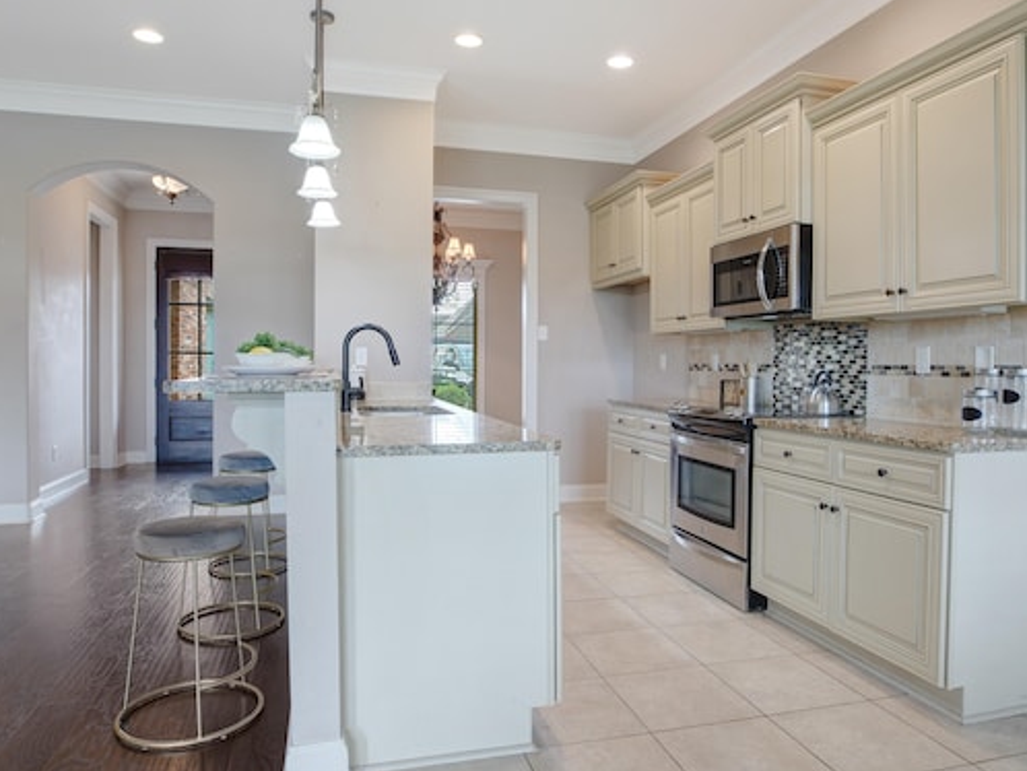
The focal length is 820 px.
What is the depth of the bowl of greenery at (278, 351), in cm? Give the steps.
Endpoints: (235, 353), (311, 353)
True size: about 21.2 cm
Size in pixels = 311 - 235 = 76 px
Depth = focal length * true size / size in pixels = 820 * 21.2 / 76 = 228.7 cm
